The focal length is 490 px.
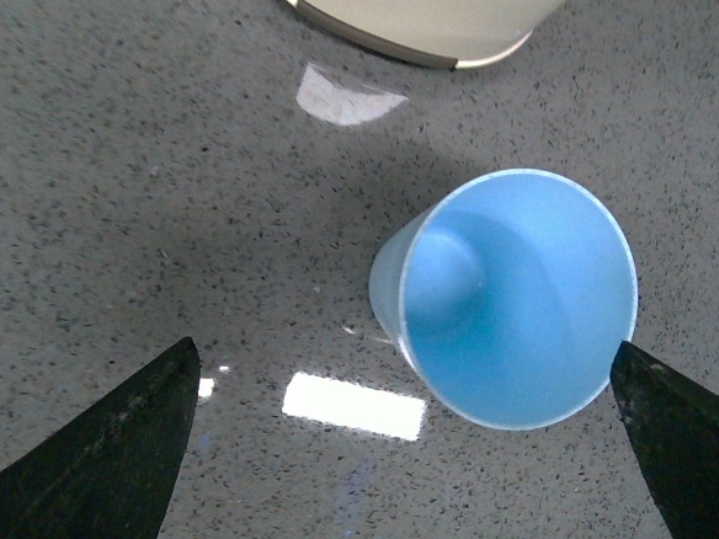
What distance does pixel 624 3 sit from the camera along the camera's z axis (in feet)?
0.847

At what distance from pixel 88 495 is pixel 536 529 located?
232 millimetres

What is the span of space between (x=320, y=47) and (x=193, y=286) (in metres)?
0.119

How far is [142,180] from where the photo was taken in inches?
7.85

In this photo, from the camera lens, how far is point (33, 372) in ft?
0.618

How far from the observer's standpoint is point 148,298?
0.653ft

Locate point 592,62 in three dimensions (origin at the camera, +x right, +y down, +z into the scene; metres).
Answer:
(0.120, -0.107, 0.252)

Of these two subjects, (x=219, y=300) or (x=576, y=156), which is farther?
(x=576, y=156)

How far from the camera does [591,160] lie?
0.250 metres

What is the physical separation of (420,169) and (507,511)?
0.168 meters

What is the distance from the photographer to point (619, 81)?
0.256m

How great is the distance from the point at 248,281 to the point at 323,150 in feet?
0.217

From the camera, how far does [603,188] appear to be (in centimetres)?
25.2

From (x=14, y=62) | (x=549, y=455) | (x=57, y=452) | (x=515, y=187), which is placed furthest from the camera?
(x=549, y=455)

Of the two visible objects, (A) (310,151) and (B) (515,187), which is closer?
(B) (515,187)

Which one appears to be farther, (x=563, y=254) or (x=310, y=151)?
(x=310, y=151)

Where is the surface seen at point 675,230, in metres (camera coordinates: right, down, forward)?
(0.168, -0.021, 0.260)

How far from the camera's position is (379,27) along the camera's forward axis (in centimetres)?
19.5

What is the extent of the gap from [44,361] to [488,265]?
0.616 feet

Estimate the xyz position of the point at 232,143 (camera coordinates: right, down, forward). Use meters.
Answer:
(-0.054, -0.054, 0.208)

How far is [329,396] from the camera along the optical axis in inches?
8.49

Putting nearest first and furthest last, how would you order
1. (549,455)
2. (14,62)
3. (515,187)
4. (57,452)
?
(57,452) → (515,187) → (14,62) → (549,455)

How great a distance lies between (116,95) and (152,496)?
171 mm
